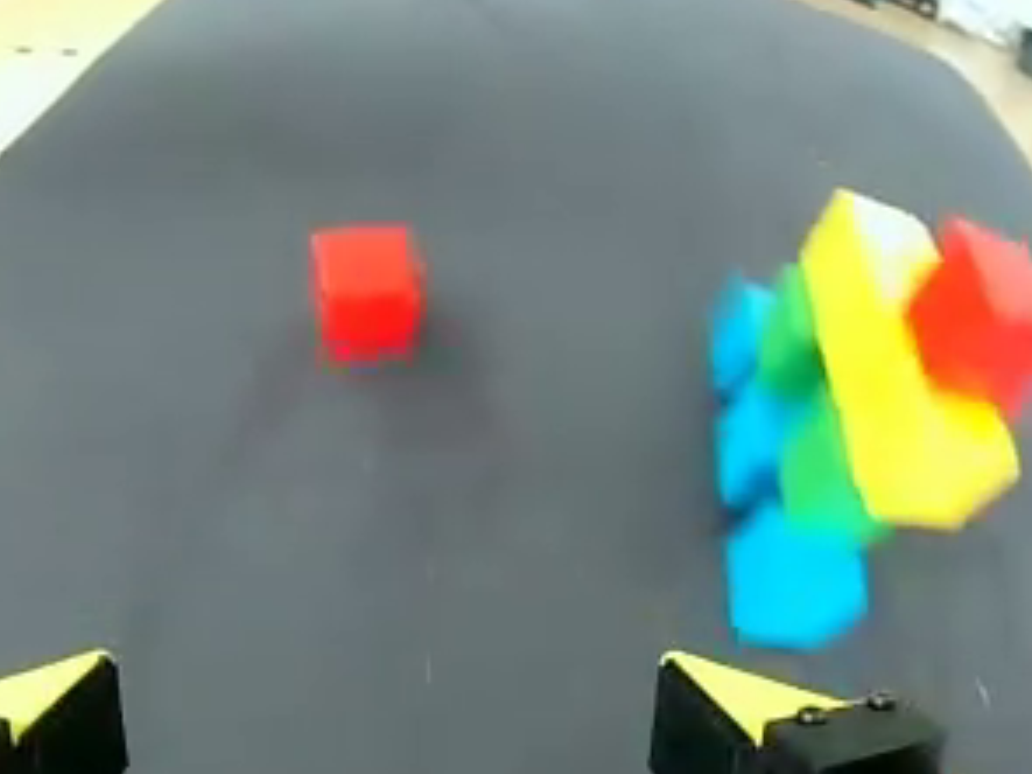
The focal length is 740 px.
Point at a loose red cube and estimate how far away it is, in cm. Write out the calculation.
Location: (369, 285)
Opposite edges: (363, 225), (371, 361)
Apparent size = sqrt((371 - 363)^2 + (361 - 225)^2) = 136 px
Actual size: about 4.6 cm
Distance from the camera = focal length * actual size / apparent size = 740 * 4.6 / 136 = 25.0 cm
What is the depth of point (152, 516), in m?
0.206
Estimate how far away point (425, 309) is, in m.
0.262
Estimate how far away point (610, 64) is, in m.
0.392
